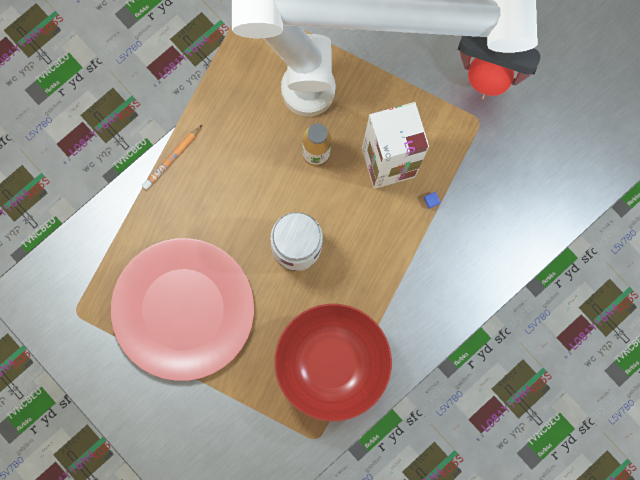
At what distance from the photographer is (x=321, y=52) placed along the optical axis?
6.536 ft

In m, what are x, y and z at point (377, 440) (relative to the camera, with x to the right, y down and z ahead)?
(0.119, 0.416, 2.735)

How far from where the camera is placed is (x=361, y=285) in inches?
83.62

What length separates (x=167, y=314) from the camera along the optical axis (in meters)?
2.106

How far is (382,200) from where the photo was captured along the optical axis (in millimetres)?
2147

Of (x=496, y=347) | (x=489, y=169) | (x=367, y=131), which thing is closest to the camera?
(x=367, y=131)

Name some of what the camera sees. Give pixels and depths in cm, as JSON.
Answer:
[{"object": "bowl", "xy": [333, 362], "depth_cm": 209.9}, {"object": "plate", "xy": [182, 309], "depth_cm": 210.8}]

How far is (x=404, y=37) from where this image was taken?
7.190ft

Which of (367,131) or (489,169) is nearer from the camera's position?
(367,131)

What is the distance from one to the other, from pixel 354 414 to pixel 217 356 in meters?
0.238

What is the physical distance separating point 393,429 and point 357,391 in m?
0.680

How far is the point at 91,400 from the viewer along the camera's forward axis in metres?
2.086

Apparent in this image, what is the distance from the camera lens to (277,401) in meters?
2.092

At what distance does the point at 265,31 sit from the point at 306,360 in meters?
0.587

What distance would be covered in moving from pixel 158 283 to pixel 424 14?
2.147ft

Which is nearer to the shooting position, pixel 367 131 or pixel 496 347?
pixel 367 131

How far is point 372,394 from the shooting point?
2059mm

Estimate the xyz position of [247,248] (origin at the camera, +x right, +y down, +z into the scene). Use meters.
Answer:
(-0.117, 0.014, 2.130)
